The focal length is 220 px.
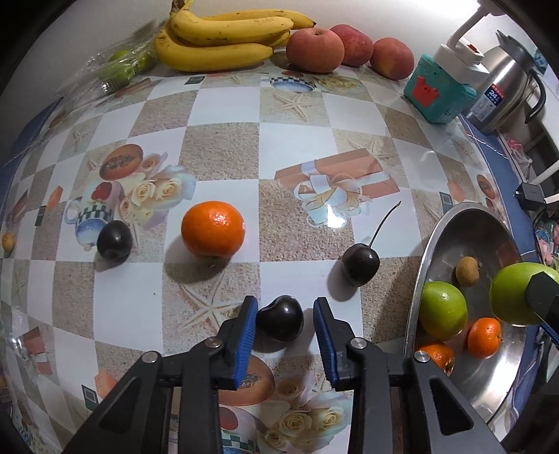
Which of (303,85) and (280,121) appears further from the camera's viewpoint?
(303,85)

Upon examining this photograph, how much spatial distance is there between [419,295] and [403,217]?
0.08 metres

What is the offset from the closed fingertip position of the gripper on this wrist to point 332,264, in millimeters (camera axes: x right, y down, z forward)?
(33, -22, 11)

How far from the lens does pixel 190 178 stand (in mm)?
147

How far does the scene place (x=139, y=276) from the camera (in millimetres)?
124

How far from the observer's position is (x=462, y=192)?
0.18m

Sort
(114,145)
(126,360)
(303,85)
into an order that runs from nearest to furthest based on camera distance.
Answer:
(126,360) → (114,145) → (303,85)

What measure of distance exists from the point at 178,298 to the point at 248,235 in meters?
0.06

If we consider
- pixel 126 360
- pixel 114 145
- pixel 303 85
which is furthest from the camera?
pixel 303 85

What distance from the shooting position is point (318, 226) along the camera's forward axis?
0.15m

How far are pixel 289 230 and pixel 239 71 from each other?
0.21 m

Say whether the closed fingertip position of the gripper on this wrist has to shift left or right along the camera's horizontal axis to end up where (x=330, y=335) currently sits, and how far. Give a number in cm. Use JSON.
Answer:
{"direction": "right", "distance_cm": 2.0}

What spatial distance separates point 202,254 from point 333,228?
89 mm

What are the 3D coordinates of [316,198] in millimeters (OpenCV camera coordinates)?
(25, -34, 153)

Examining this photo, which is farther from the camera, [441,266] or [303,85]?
[303,85]

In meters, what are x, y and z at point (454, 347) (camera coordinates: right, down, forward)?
(0.155, 0.093, 0.132)

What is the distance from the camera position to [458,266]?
0.471 feet

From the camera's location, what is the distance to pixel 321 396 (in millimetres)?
115

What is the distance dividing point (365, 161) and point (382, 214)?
5.1 centimetres

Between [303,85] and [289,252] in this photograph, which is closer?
[289,252]

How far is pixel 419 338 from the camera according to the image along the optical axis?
0.13m

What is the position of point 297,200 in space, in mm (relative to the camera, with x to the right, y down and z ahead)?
(10, -32, 151)

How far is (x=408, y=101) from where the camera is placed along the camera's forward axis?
0.728 ft

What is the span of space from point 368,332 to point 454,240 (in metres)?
0.12

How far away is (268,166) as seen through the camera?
157 mm

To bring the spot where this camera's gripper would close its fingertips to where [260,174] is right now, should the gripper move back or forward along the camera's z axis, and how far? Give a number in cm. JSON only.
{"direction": "forward", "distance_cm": 2.4}

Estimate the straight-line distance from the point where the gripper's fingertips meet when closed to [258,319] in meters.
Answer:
0.02
